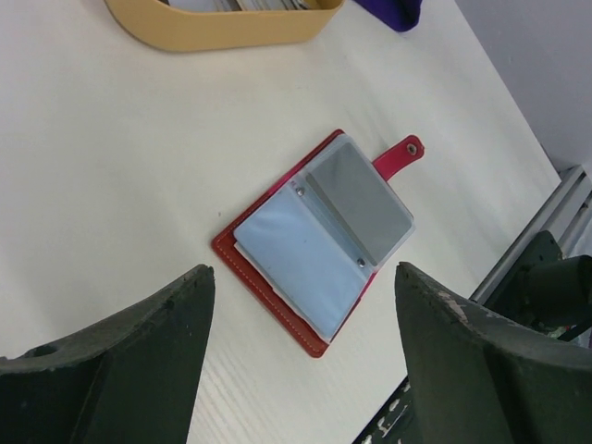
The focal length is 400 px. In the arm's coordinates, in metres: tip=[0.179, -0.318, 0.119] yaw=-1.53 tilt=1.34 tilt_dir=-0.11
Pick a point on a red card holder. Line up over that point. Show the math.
Red card holder: pixel (407, 152)
Going straight down, the gripper lands at: (209, 319)
Offset right in the image: about 0.146 m
Offset up in the image: about 0.146 m
Image right, in the arm's axes = (cos(yaw), sin(yaw)) = (cos(-1.53), sin(-1.53)) = (0.041, -0.999)
Image up, in the arm's axes = (-sin(yaw), cos(yaw)) = (0.999, 0.041)
Move = offset right * image right + offset up * image up = 0.146 * (0.041, -0.999) + 0.146 * (0.999, 0.041) = (0.152, -0.140) m
Goal = tip + move = (0.179, -0.318) + (0.152, -0.140) = (0.331, -0.458) m
Distance to move = sqrt(0.152^2 + (-0.140)^2) = 0.207 m
Lined up before moving (within 0.02 m)? 0.207 >= 0.02, so no
